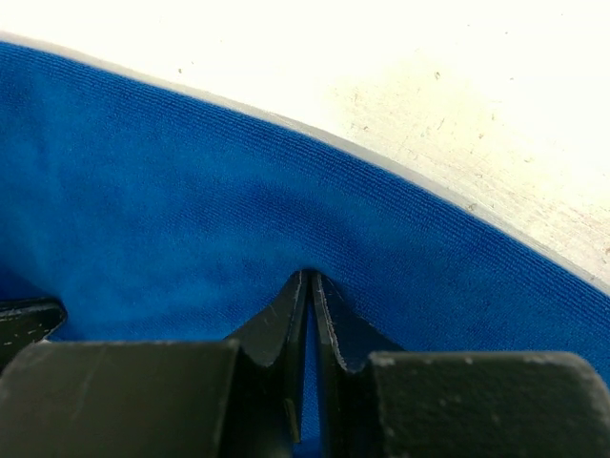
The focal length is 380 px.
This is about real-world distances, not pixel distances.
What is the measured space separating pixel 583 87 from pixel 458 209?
0.157 ft

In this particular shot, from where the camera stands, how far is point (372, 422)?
1.53 inches

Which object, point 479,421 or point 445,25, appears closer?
point 479,421

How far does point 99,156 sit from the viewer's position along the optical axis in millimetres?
161

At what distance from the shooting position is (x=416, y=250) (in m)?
0.129

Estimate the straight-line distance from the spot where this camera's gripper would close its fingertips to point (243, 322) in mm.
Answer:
37

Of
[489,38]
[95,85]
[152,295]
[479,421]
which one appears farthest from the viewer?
[152,295]

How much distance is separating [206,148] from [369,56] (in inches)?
2.65

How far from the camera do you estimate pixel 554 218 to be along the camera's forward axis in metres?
0.119

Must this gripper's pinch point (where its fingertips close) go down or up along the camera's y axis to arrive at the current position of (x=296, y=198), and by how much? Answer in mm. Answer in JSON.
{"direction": "up", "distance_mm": 31}

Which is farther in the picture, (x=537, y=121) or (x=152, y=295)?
(x=152, y=295)

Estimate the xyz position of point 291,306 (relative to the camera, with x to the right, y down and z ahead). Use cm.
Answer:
(-0.6, 2.0, 10.3)

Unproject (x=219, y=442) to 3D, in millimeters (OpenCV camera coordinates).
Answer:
(-8, 18, 32)

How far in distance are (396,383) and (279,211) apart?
0.371ft

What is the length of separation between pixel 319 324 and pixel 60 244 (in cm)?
16.0

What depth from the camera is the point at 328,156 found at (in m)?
0.130

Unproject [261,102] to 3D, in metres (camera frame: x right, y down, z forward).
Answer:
(-0.019, -0.048, 0.136)

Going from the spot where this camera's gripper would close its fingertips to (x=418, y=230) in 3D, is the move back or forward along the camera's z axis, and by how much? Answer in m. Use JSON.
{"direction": "back", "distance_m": 0.023}

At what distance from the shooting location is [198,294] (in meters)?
0.163

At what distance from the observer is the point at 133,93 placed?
0.486 ft

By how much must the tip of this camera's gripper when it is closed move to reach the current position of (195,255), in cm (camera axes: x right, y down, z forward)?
(-4.8, -0.9, 0.8)

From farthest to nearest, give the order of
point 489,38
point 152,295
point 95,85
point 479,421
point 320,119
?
point 152,295, point 95,85, point 320,119, point 489,38, point 479,421

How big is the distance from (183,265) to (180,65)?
0.080 m

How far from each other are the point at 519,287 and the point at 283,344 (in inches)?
3.38

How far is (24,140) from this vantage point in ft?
0.566

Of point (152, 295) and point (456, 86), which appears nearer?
point (456, 86)

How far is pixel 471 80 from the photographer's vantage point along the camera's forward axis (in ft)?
0.373
